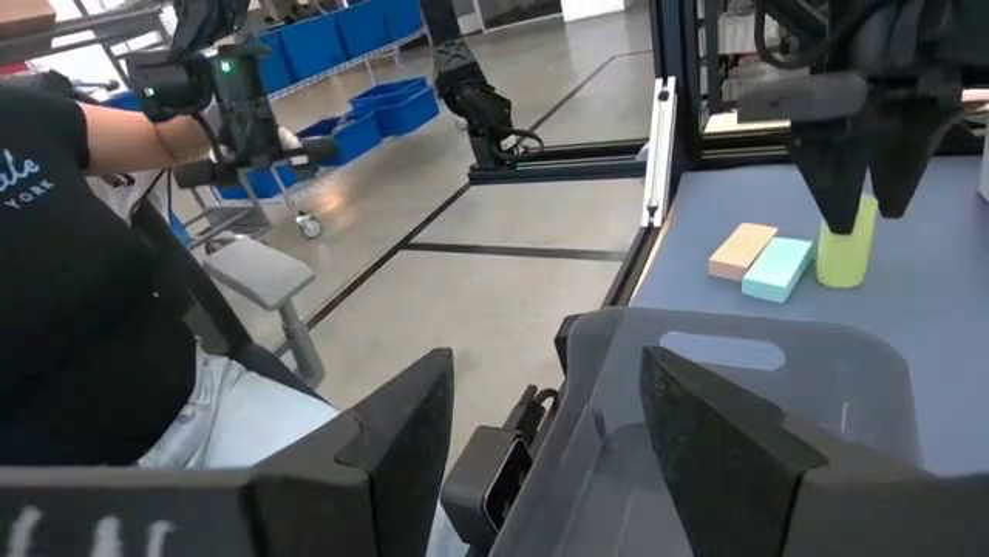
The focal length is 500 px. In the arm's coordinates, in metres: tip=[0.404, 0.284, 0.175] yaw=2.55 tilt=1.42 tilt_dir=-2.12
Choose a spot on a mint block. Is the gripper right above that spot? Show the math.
Mint block: pixel (779, 266)
Going straight down, the gripper lands: below the image
Error right in the image ≈ 0.154 m
Error up in the image ≈ 0.225 m
Image right, in the arm's axes = (cos(yaw), sin(yaw)) = (cos(2.55), sin(2.55)) = (-0.830, 0.558)
Image up, in the arm's axes = (-sin(yaw), cos(yaw)) = (-0.558, -0.830)
Move = error right × image right + error up × image up = 0.154 × (-0.830, 0.558) + 0.225 × (-0.558, -0.830) = (-0.253, -0.101) m
Target = tip + move = (0.404, 0.284) + (-0.253, -0.101) = (0.151, 0.183) m
Length of the move = √((-0.253)² + (-0.101)²) = 0.272 m
Lined up (within 0.02 m)? 0.272 ≥ 0.02, so no
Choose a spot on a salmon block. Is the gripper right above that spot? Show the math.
Salmon block: pixel (742, 246)
Going straight down, the gripper lands: below the image
Error right in the image ≈ 0.143 m
Error up in the image ≈ 0.261 m
Image right, in the arm's axes = (cos(yaw), sin(yaw)) = (cos(2.55), sin(2.55)) = (-0.830, 0.558)
Image up, in the arm's axes = (-sin(yaw), cos(yaw)) = (-0.558, -0.830)
Move = error right × image right + error up × image up = 0.143 × (-0.830, 0.558) + 0.261 × (-0.558, -0.830) = (-0.264, -0.137) m
Target = tip + move = (0.404, 0.284) + (-0.264, -0.137) = (0.140, 0.147) m
Length of the move = √((-0.264)² + (-0.137)²) = 0.297 m
Lined up (within 0.02 m)? 0.297 ≥ 0.02, so no
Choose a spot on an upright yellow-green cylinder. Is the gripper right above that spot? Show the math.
Upright yellow-green cylinder: pixel (846, 254)
Going straight down, the gripper lands: below the image
Error right in the image ≈ 0.186 m
Error up in the image ≈ 0.204 m
Image right, in the arm's axes = (cos(yaw), sin(yaw)) = (cos(2.55), sin(2.55)) = (-0.830, 0.558)
Image up, in the arm's axes = (-sin(yaw), cos(yaw)) = (-0.558, -0.830)
Move = error right × image right + error up × image up = 0.186 × (-0.830, 0.558) + 0.204 × (-0.558, -0.830) = (-0.268, -0.066) m
Target = tip + move = (0.404, 0.284) + (-0.268, -0.066) = (0.136, 0.218) m
Length of the move = √((-0.268)² + (-0.066)²) = 0.276 m
Lined up (within 0.02 m)? 0.276 ≥ 0.02, so no
